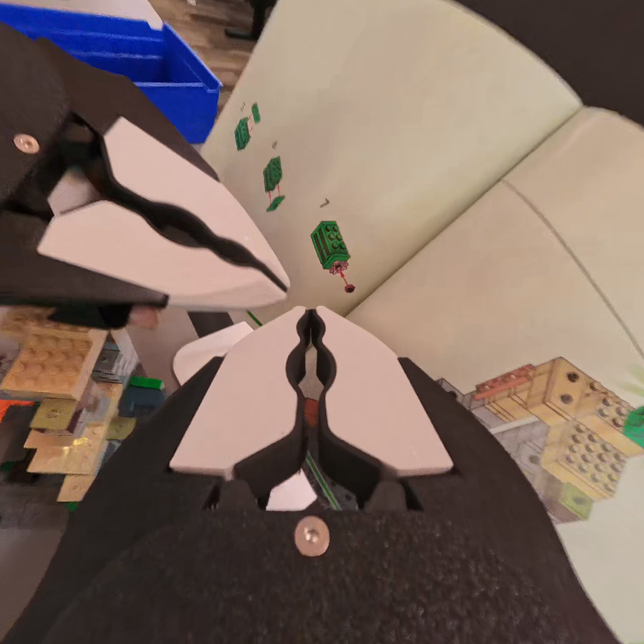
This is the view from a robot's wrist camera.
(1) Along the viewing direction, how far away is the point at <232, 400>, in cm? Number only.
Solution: 7.8
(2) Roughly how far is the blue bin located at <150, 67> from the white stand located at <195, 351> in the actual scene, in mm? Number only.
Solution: 612
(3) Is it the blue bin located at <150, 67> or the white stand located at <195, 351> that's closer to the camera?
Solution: white stand
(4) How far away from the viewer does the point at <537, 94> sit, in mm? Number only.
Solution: 116
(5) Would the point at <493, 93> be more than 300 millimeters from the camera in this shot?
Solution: No
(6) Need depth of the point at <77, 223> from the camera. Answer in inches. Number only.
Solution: 3.9
